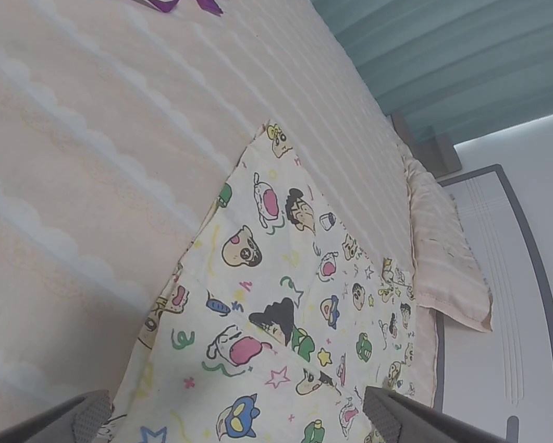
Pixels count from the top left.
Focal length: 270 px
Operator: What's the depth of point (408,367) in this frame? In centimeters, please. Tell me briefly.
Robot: Estimated at 51.6 centimeters.
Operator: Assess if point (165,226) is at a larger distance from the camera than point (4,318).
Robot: Yes
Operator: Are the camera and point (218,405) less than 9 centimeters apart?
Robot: No
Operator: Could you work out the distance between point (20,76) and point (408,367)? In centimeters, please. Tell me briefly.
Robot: roughly 74.1 centimeters
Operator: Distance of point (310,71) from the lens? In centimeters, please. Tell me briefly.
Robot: Estimated at 58.1 centimeters.
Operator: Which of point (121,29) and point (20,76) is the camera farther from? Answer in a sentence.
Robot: Point (121,29) is the more distant one.
